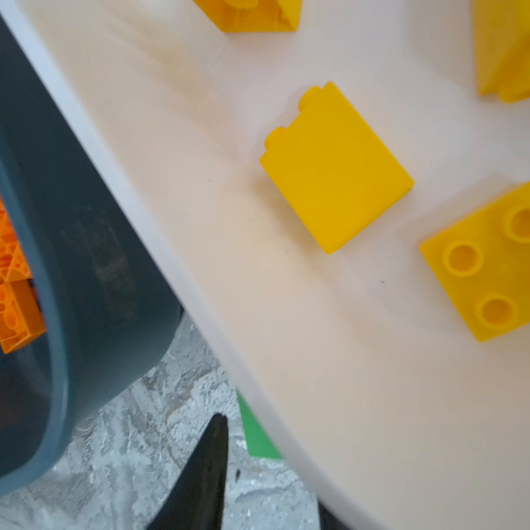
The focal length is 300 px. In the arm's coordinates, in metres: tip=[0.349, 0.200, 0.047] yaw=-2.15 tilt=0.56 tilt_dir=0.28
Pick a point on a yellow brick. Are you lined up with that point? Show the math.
Yellow brick: pixel (513, 269)
Spot straight below the gripper: (297, 380)
Offset right in the image ≈ 0.066 m
Offset up in the image ≈ 0.049 m
Image right, in the arm's axes = (cos(yaw), sin(yaw)) = (cos(-2.15), sin(-2.15)) = (-0.547, -0.837)
Image up, in the arm's axes = (-sin(yaw), cos(yaw)) = (0.837, -0.547)
Move = offset right × image right + offset up × image up = 0.066 × (-0.547, -0.837) + 0.049 × (0.837, -0.547) = (0.005, -0.082) m
New position = tip + move = (0.349, 0.200) + (0.005, -0.082) = (0.354, 0.118) m
Distance to move = √(0.005² + (-0.082)²) = 0.082 m
Lined up (within 0.02 m)? 0.082 ≥ 0.02, so no
